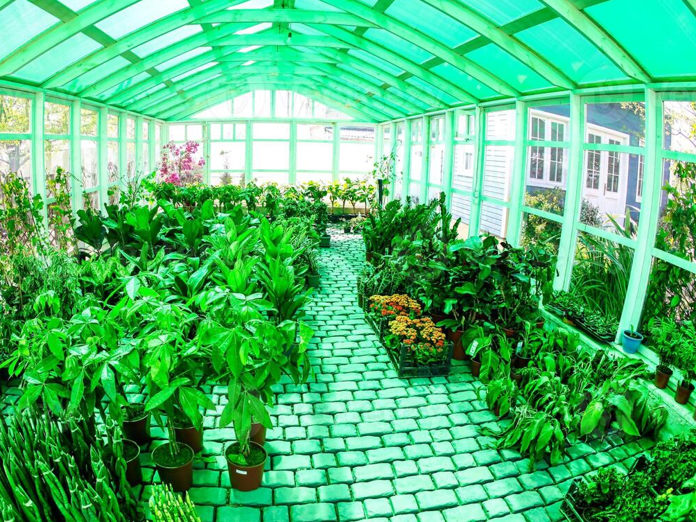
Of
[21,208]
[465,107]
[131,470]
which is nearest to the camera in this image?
[131,470]

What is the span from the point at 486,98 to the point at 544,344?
454 cm

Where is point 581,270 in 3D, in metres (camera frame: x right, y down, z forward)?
(2.83, 0.12, 6.69)

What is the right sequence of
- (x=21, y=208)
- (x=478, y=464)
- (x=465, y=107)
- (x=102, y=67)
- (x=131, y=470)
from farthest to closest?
(x=465, y=107), (x=102, y=67), (x=21, y=208), (x=478, y=464), (x=131, y=470)

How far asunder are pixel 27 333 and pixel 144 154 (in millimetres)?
11328

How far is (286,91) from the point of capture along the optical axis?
15.2 m

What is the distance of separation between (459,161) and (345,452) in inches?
303

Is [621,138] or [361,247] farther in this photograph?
[361,247]

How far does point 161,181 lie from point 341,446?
11151 mm

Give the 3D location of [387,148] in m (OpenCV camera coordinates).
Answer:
(1.14, -3.39, 15.83)

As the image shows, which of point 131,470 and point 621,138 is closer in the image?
point 131,470

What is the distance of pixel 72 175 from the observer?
8.01m

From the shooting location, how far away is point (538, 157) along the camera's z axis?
7.61 m

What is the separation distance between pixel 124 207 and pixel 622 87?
6603mm

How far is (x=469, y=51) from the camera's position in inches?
250

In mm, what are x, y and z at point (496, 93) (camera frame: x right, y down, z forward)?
(2125, -2431, 7863)

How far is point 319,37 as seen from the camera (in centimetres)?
832

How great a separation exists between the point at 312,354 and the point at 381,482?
2103 mm

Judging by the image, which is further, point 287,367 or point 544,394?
point 544,394

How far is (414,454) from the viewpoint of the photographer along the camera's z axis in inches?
155

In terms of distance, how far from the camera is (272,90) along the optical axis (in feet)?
49.3

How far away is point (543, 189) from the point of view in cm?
746

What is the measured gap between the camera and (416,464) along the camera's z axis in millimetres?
3835
